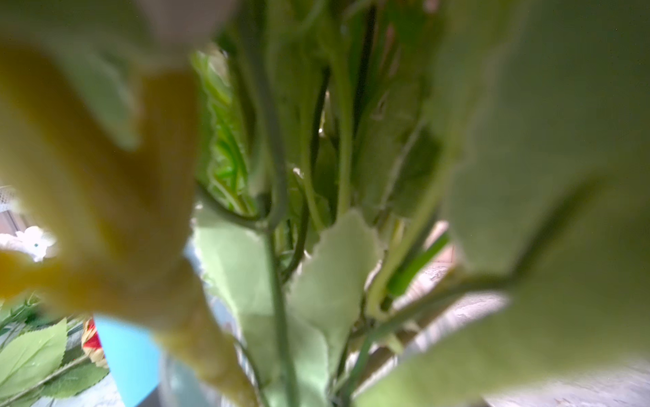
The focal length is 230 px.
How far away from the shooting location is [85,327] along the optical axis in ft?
0.790

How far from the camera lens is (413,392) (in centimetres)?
6.2

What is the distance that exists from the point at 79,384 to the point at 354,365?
356 millimetres

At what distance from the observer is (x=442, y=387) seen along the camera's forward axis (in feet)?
0.178

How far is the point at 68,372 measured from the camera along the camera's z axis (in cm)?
24.1

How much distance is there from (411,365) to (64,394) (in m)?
0.386

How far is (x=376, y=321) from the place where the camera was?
78mm

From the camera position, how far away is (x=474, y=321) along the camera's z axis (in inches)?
1.97

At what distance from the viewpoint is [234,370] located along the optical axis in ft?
0.207

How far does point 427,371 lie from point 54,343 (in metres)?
0.384

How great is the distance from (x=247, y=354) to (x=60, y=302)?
5.4 centimetres

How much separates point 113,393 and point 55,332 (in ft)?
0.303

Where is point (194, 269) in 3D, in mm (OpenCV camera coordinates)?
(-32, 15, 53)

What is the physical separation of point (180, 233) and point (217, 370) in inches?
1.54

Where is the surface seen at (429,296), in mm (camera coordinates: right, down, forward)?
(26, 22, 60)

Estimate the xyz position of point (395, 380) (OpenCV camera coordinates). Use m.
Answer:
(0.018, 0.044, 0.062)

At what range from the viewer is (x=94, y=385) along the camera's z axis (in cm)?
24.0

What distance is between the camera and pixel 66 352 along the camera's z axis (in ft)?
0.814
